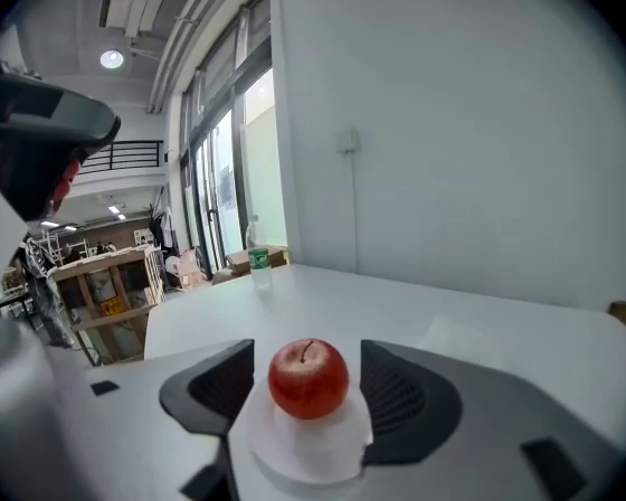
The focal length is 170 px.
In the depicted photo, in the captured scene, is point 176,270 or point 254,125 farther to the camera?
point 176,270

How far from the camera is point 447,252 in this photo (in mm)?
450

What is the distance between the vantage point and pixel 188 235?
3.131m

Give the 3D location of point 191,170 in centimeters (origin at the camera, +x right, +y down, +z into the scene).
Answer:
(-201.6, -135.9, 230.9)

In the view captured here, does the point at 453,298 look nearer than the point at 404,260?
Yes

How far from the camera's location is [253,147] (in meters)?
1.405

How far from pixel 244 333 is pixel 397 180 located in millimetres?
611

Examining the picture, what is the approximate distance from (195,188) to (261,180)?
1807mm

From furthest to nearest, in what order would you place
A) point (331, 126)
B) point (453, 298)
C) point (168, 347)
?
point (331, 126) → point (453, 298) → point (168, 347)

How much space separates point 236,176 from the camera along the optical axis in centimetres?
152.3

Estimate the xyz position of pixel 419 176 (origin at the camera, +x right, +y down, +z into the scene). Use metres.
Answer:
(0.336, -0.234, 0.462)

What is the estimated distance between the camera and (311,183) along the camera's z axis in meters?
0.719

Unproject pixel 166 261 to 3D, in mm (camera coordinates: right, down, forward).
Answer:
(-2615, 177, 2421)

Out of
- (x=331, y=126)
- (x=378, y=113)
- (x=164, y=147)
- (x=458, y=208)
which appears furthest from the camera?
(x=164, y=147)

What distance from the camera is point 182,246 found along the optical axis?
9.997 ft

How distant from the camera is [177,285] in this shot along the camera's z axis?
7.981ft

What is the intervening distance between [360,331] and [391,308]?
0.352ft

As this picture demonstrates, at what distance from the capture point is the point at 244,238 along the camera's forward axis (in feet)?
5.513

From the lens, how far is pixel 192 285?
2528 millimetres

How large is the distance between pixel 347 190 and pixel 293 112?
0.498m

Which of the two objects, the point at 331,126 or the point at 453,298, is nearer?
the point at 453,298

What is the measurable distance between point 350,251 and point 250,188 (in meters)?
1.298

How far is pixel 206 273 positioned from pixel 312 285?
2980 mm
